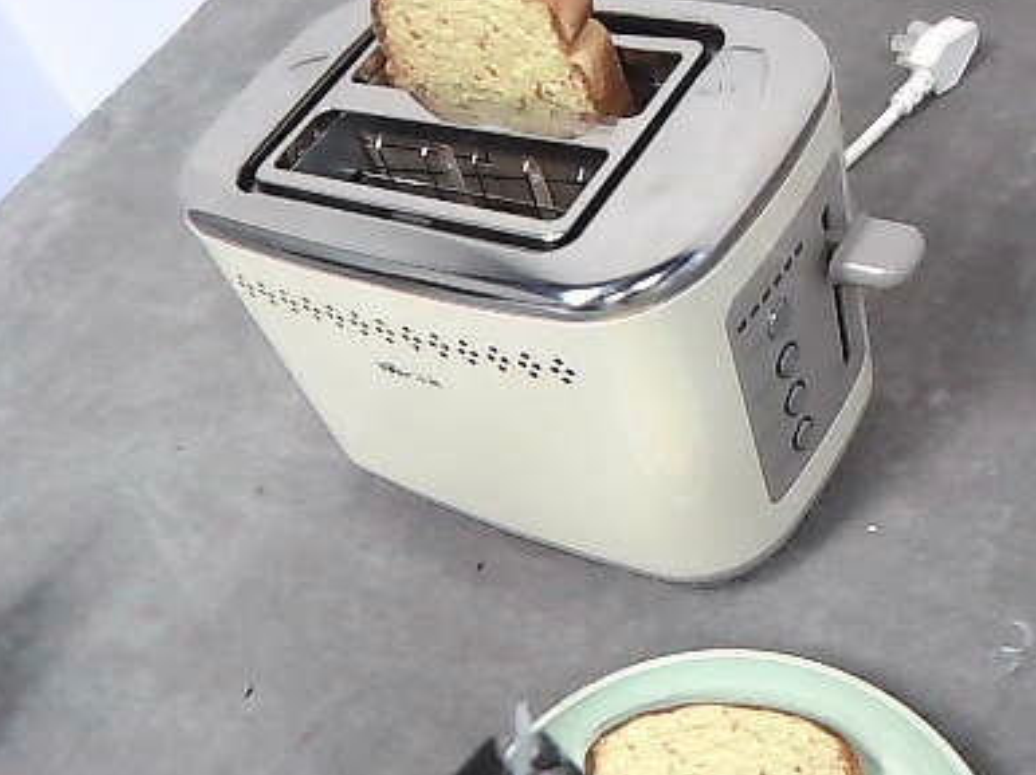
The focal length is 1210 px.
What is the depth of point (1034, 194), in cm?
59.5
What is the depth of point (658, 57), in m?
0.44
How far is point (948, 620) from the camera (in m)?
0.48
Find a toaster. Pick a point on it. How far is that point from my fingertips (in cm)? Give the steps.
Where the fingertips would meet: pixel (519, 768), depth ~ 13.4 cm
Toaster: pixel (591, 339), depth ~ 39.7 cm
Forward = object depth - fingertip depth = 39.7 - 13.4 = 26.3 cm
Right of the fingertips ~ 2.3 cm
Down from the fingertips ~ -9.0 cm
Straight-line distance = sqrt(forward**2 + right**2 + down**2) = sqrt(26.3**2 + 2.3**2 + (-9.0)**2) = 27.9 cm
